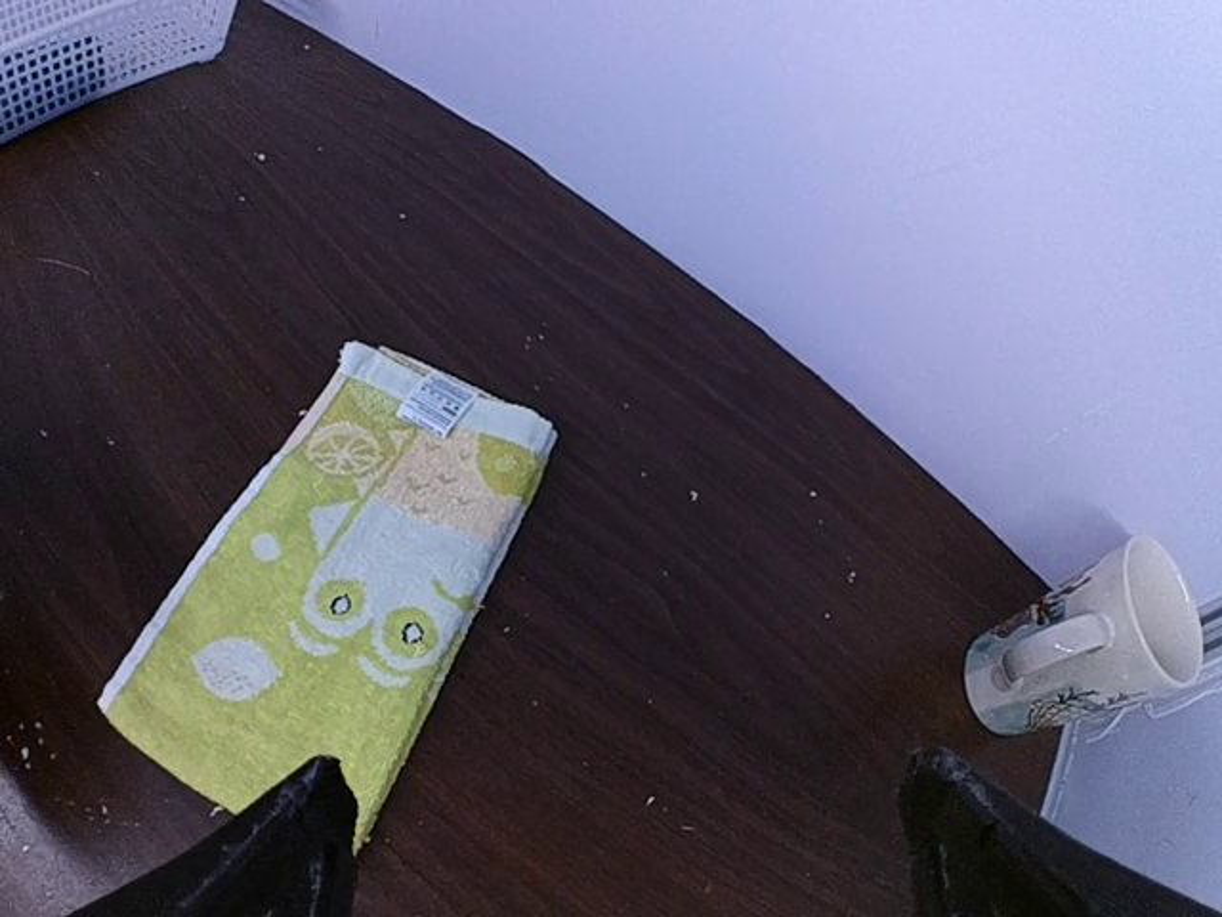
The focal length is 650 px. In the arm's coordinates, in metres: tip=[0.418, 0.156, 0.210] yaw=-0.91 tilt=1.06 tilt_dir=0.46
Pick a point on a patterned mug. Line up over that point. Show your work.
Patterned mug: at (1110, 640)
Spot straight below the gripper: (486, 830)
Gap right in the picture ≈ 0.282 m
Gap up in the picture ≈ 0.058 m
Picture right, in the arm's axes = (cos(yaw), sin(yaw)) = (cos(-0.91), sin(-0.91)) = (0.614, -0.790)
Picture up, in the arm's axes = (-sin(yaw), cos(yaw)) = (0.790, 0.614)
Move = gap right · picture right + gap up · picture up = 0.282 · (0.614, -0.790) + 0.058 · (0.790, 0.614) = (0.219, -0.187) m
New position = tip + move = (0.418, 0.156) + (0.219, -0.187) = (0.637, -0.031) m
Length of the move = √(0.219² + (-0.187)²) = 0.288 m
Lined up to begin with (within 0.02 m)? 0.288 ≥ 0.02, so no
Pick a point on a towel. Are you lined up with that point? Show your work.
Towel: at (308, 635)
Spot straight below the gripper: (486, 830)
Gap right in the picture ≈ -0.086 m
Gap up in the picture ≈ 0.075 m
Picture right, in the arm's axes = (cos(yaw), sin(yaw)) = (cos(-0.91), sin(-0.91)) = (0.614, -0.790)
Picture up, in the arm's axes = (-sin(yaw), cos(yaw)) = (0.790, 0.614)
Move = gap right · picture right + gap up · picture up = -0.086 · (0.614, -0.790) + 0.075 · (0.790, 0.614) = (0.006, 0.114) m
New position = tip + move = (0.418, 0.156) + (0.006, 0.114) = (0.424, 0.270) m
Length of the move = √(0.006² + 0.114²) = 0.114 m
Lined up (within 0.02 m)? 0.114 ≥ 0.02, so no
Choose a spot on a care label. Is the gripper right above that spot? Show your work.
Care label: at (440, 402)
Spot straight below the gripper: (486, 830)
Gap right in the picture ≈ -0.044 m
Gap up in the picture ≈ 0.207 m
Picture right, in the arm's axes = (cos(yaw), sin(yaw)) = (cos(-0.91), sin(-0.91)) = (0.614, -0.790)
Picture up, in the arm's axes = (-sin(yaw), cos(yaw)) = (0.790, 0.614)
Move = gap right · picture right + gap up · picture up = -0.044 · (0.614, -0.790) + 0.207 · (0.790, 0.614) = (0.137, 0.162) m
New position = tip + move = (0.418, 0.156) + (0.137, 0.162) = (0.555, 0.318) m
Length of the move = √(0.137² + 0.162²) = 0.212 m
Lined up (within 0.02 m)? 0.212 ≥ 0.02, so no
